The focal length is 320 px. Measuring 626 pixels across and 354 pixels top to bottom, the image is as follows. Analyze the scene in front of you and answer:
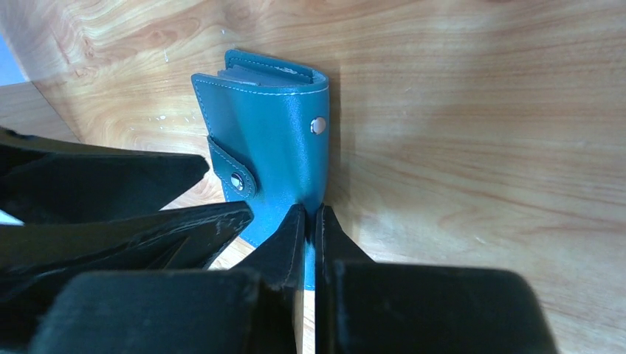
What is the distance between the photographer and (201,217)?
12.9 cm

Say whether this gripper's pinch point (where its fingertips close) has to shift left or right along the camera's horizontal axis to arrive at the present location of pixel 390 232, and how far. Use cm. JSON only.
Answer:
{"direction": "right", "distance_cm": 4.1}

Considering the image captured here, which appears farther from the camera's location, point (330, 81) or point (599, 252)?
point (330, 81)

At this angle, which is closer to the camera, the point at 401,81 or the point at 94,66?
the point at 401,81

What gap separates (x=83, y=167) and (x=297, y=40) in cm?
10.6

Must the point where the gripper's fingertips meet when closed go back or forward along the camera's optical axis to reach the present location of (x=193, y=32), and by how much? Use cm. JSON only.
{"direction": "forward", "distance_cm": 2.3}

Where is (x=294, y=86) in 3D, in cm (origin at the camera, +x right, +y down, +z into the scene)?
(-0.5, -3.2, 11.4)

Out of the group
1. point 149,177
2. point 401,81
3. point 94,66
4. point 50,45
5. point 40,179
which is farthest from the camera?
point 50,45

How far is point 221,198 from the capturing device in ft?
0.76

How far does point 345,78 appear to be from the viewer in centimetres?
12.0

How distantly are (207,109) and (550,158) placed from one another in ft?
0.46

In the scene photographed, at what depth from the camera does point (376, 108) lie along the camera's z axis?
116mm

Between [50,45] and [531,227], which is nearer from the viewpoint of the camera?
[531,227]

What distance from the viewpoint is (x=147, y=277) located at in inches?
1.33

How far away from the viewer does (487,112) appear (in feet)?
0.30

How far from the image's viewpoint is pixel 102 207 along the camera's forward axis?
151 millimetres

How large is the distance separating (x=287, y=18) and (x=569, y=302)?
0.14m

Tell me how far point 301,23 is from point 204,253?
4.12 inches

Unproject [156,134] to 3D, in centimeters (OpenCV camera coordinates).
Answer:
(-12.8, -3.4, 26.4)

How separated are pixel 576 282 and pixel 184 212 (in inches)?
5.31

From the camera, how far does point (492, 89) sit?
0.09 metres

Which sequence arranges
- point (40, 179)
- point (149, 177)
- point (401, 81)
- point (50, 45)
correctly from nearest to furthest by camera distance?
point (401, 81) < point (40, 179) < point (149, 177) < point (50, 45)

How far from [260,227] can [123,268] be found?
0.07 metres

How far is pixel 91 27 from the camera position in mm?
264

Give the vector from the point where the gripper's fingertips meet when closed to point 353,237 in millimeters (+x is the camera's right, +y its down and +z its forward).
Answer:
(27, 12, 4)

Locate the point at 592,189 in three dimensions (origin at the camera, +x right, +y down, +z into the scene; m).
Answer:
(0.075, 0.004, 0.083)

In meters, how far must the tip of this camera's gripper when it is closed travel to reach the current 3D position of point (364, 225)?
0.03
